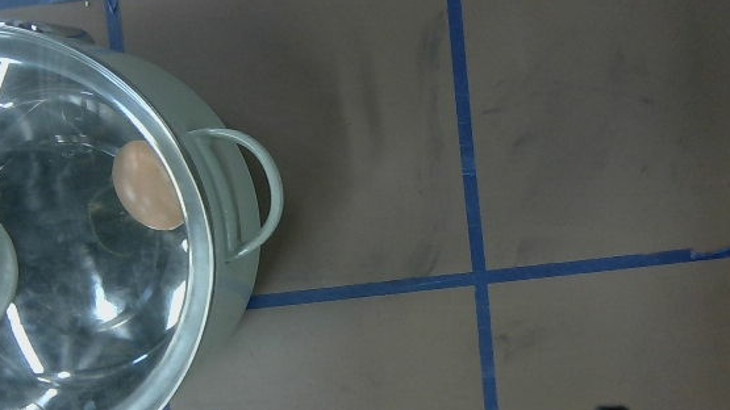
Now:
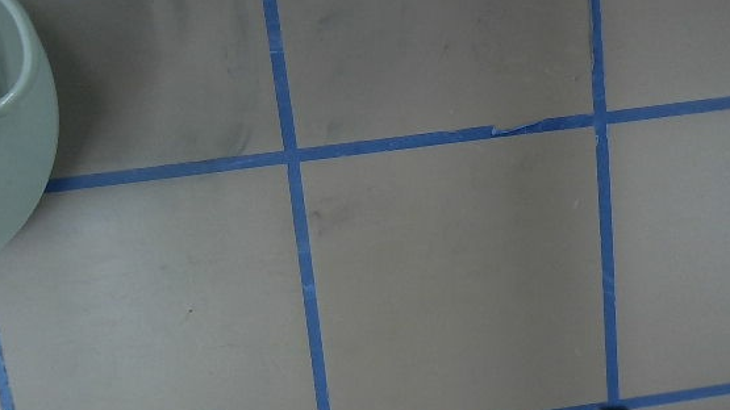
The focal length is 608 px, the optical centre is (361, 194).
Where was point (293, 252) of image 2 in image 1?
[478, 377]
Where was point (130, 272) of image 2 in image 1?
[312, 392]
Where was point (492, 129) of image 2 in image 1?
[691, 252]
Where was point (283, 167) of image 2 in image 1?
[471, 289]
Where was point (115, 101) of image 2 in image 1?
[306, 221]
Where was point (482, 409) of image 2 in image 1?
out of view
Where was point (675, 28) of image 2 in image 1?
out of view
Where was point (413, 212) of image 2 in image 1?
[605, 337]
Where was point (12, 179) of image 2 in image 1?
[232, 315]
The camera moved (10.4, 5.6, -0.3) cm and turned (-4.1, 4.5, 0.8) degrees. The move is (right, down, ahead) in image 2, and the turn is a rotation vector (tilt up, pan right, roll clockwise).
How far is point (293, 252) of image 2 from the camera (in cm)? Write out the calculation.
Match in image 1: (478, 377)
Lens distortion: small
Without the rotation = (478, 377) rotated by (4.1, -4.5, -0.8) degrees = (430, 327)
Parallax in x = 430 - 293 = 137 px
Pixels from centre = 430 - 361 = 69 px
Depth = (focal length * move right - pixels from centre * move ahead) / parallax = (608 * 10.4 - 69 * (-0.3)) / 137 = (6323.2 - (-20.7)) / 137 = 6343.9 / 137 = 46.3 cm
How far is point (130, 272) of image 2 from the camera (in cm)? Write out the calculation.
Match in image 1: (312, 392)
Lens distortion: small
Without the rotation = (312, 392) rotated by (4.1, -4.5, -0.8) degrees = (267, 347)
Parallax in x = 267 - 130 = 137 px
Pixels from centre = 267 - 361 = -94 px
Depth = (focal length * move right - pixels from centre * move ahead) / parallax = (608 * 10.4 - (-94) * (-0.3)) / 137 = (6323.2 - 28.2) / 137 = 6295 / 137 = 45.9 cm
